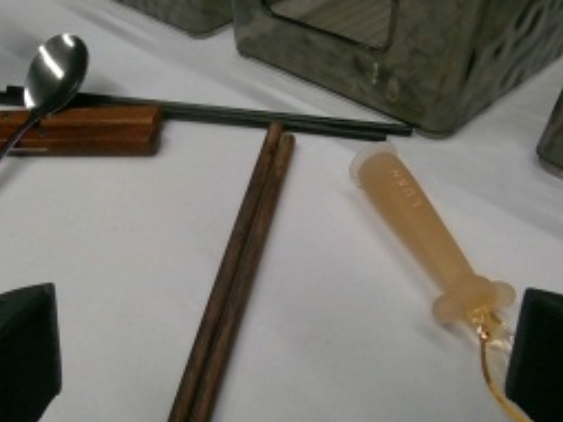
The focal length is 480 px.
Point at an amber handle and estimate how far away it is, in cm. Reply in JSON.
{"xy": [418, 226], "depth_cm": 17.1}
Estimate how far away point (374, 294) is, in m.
0.166
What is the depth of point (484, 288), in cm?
15.0
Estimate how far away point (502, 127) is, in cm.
21.8
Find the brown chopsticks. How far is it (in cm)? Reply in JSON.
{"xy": [230, 299], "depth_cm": 16.9}
